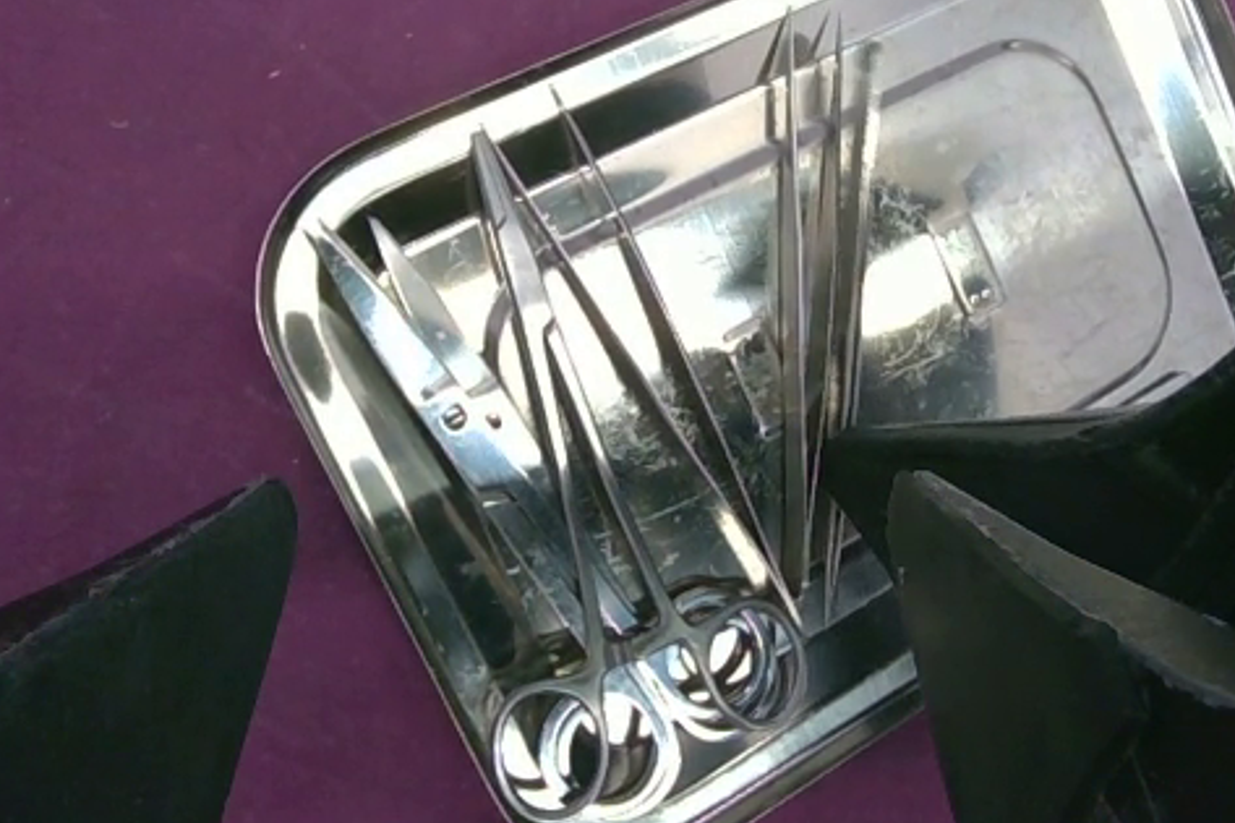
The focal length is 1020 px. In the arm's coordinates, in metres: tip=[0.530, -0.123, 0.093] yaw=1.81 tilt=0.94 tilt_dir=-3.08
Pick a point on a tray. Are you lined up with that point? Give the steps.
Tray: at (1087, 220)
Spot straight below the gripper: (526, 462)
Offset right in the picture ~ 0.142 m
Offset up in the picture ~ 0.059 m
Picture right, in the arm's axes = (cos(yaw), sin(yaw)) = (cos(1.81), sin(1.81)) = (-0.237, 0.972)
Picture up, in the arm's axes = (-sin(yaw), cos(yaw)) = (-0.972, -0.237)
Move = offset right * picture right + offset up * picture up = 0.142 * (-0.237, 0.972) + 0.059 * (-0.972, -0.237) = (-0.091, 0.124) m
Target = tip + move = (0.530, -0.123) + (-0.091, 0.124) = (0.439, 0.001) m
Length of the move = sqrt((-0.091)**2 + 0.124**2) = 0.154 m
Lined up (within 0.02 m)? 0.154 >= 0.02, so no
